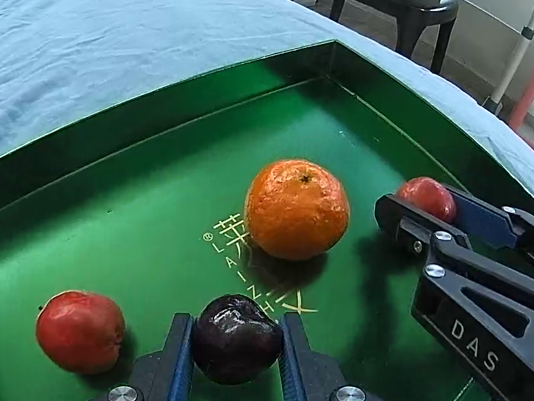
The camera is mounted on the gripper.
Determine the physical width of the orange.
That'd be about 0.04 metres.

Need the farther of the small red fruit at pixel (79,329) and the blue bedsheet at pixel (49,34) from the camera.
Farther: the blue bedsheet

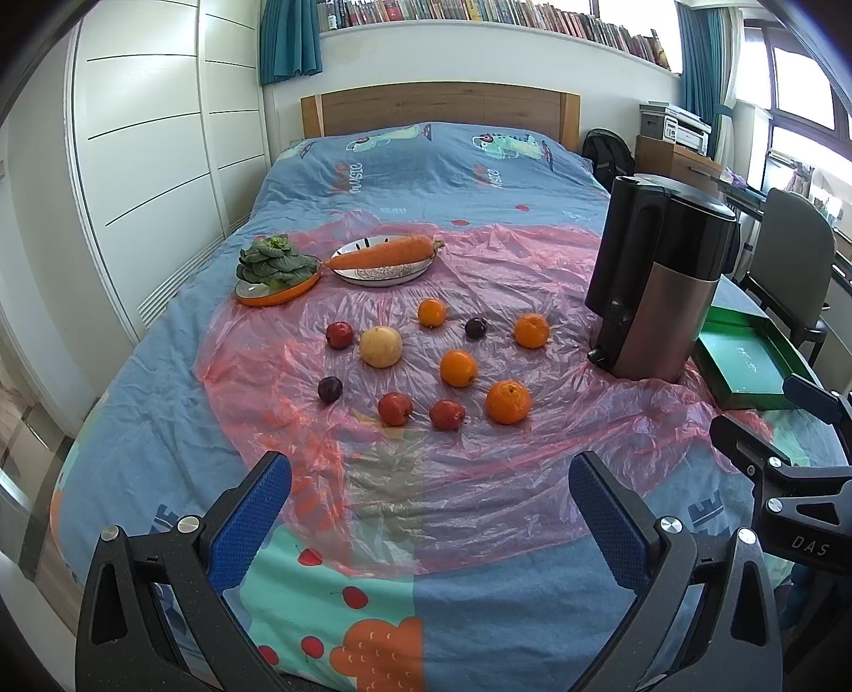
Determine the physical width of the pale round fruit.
That'd be about 0.05 metres.

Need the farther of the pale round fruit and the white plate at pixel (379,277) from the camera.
Farther: the white plate

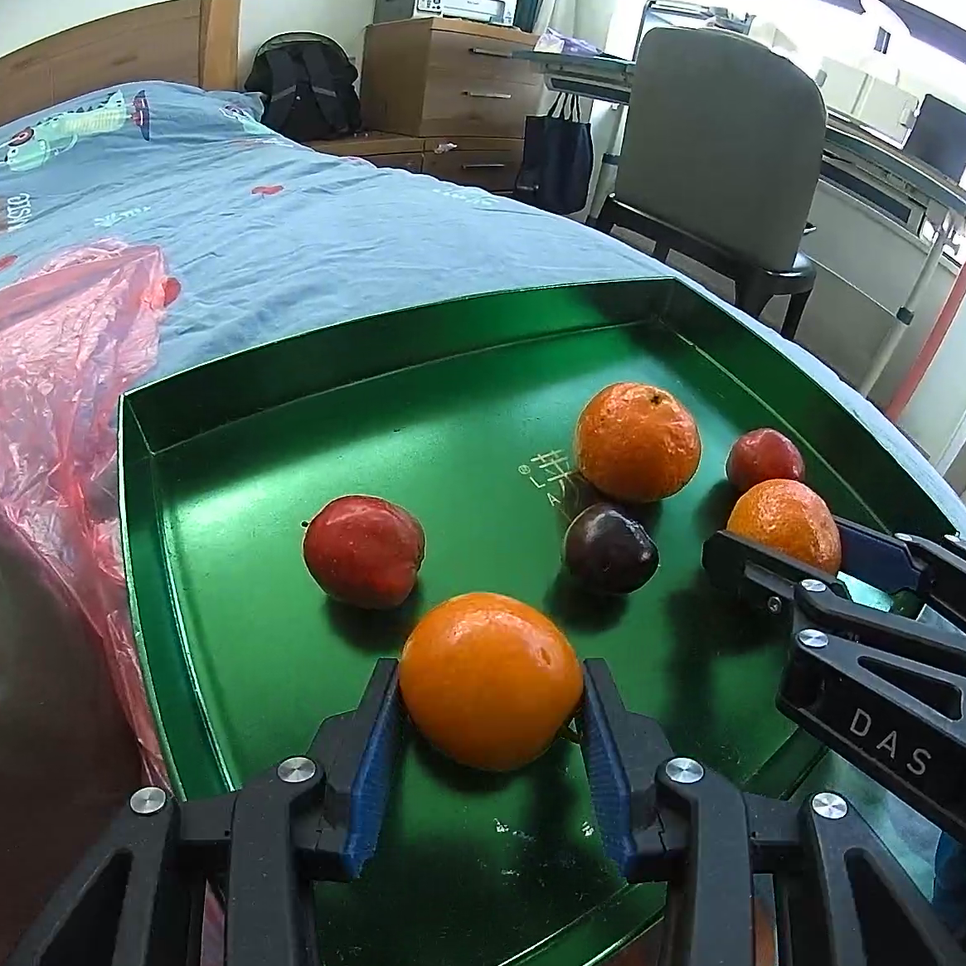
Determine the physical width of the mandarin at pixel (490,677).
That'd be about 0.04 metres.

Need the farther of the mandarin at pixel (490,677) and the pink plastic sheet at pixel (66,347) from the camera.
Farther: the pink plastic sheet

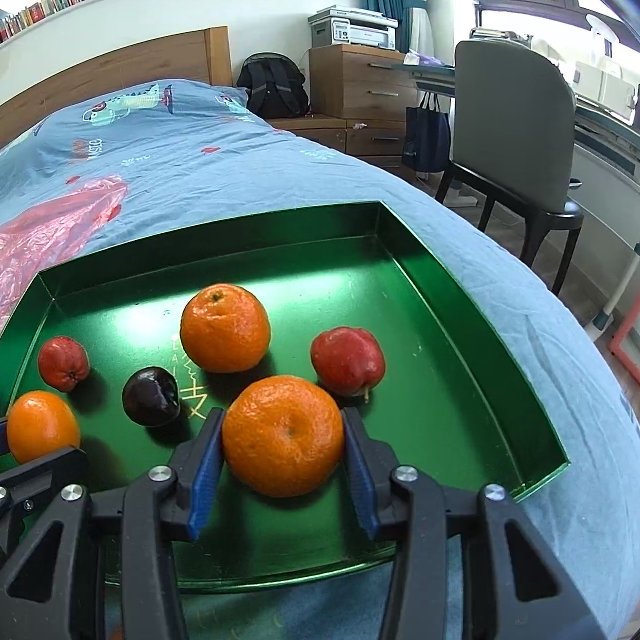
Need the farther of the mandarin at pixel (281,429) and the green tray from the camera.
Farther: the green tray

